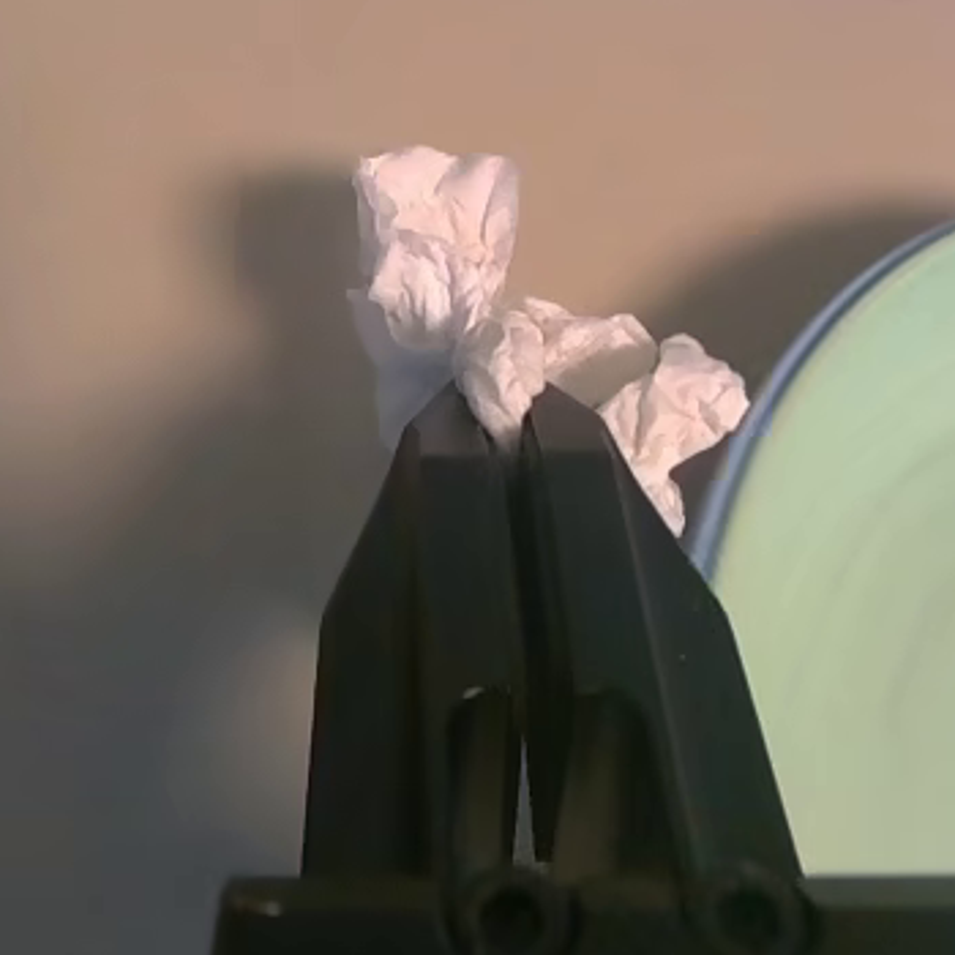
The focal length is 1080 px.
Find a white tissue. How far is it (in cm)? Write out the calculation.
Pixel: (437, 214)
Endpoints: (367, 276), (744, 395)
Span in pixels = √((744 - 367)² + (395 - 276)²) = 395 px
Real span ≈ 4.9 cm
Depth = focal length × real span / span in pixels = 1080 × 4.9 / 395 = 13.4 cm
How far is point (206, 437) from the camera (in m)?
0.151
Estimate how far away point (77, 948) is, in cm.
12.5
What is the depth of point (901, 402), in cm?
16.4
